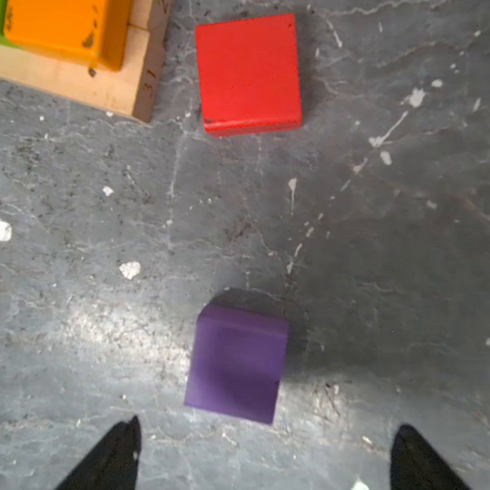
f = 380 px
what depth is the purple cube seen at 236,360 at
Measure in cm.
around 12.1 centimetres
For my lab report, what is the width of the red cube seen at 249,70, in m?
around 0.030 metres
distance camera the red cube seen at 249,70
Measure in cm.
around 11.3 centimetres
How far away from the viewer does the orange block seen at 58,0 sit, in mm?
around 102 millimetres
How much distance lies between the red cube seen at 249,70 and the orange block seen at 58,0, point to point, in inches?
around 2.1 inches
